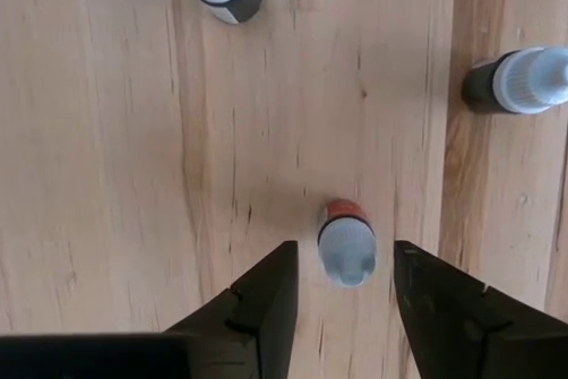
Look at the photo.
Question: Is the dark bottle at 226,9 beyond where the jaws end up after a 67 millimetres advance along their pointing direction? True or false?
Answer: False

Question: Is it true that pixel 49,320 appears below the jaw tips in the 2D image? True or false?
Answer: True

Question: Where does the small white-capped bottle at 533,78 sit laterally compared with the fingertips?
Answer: Right by 4.5 centimetres

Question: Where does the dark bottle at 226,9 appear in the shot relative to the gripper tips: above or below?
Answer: Above

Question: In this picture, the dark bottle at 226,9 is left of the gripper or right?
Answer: Left

